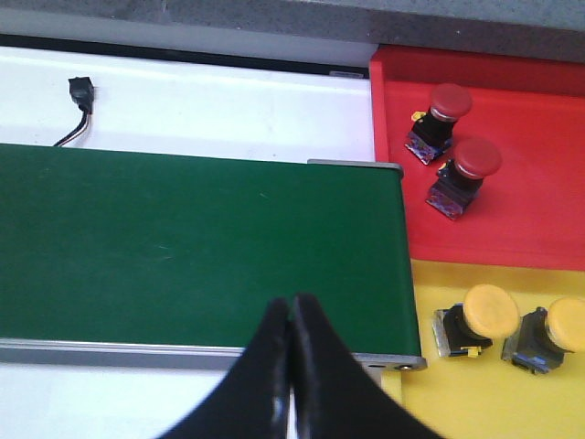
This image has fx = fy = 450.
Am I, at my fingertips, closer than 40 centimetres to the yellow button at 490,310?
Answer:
yes
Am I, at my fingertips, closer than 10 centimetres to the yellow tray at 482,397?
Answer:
no
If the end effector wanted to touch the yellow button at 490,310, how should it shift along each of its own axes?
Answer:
right: 12.9 centimetres, down: 9.8 centimetres, forward: 16.2 centimetres
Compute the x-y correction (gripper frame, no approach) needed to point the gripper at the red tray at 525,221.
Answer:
right: 21.5 centimetres, down: 8.9 centimetres
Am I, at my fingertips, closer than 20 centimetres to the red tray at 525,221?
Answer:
no
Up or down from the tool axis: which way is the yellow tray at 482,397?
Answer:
down
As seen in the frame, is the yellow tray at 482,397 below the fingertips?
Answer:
yes
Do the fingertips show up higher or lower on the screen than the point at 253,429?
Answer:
higher
